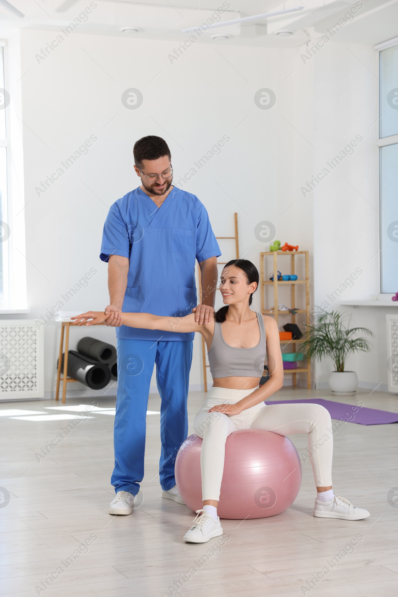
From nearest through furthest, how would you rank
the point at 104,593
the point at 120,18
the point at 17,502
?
the point at 104,593
the point at 17,502
the point at 120,18

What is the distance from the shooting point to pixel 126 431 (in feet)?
7.72

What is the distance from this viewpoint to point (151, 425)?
4.11m

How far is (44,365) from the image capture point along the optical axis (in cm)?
528

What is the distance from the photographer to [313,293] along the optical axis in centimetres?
575

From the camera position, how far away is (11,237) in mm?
5484

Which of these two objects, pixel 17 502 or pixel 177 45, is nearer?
pixel 17 502

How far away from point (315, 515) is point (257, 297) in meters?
3.80

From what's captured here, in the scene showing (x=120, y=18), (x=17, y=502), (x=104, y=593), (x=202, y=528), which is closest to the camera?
(x=104, y=593)

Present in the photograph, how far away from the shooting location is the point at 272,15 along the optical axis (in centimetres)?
477

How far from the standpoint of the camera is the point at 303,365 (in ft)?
19.3

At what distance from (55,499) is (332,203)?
403cm

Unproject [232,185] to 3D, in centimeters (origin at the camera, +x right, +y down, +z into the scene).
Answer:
(30, -102, 581)

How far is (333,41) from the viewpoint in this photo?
5641mm

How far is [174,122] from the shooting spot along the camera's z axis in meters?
5.62

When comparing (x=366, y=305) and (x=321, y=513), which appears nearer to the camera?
(x=321, y=513)

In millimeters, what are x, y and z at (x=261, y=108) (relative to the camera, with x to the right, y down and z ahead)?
(572, -1748, 5902)

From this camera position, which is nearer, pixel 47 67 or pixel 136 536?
pixel 136 536

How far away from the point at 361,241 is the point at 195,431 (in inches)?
161

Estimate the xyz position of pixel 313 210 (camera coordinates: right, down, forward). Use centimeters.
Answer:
(102, -78, 569)

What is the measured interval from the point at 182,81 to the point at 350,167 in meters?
1.68

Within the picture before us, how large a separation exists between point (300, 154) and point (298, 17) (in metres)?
1.20

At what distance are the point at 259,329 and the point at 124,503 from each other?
801 mm
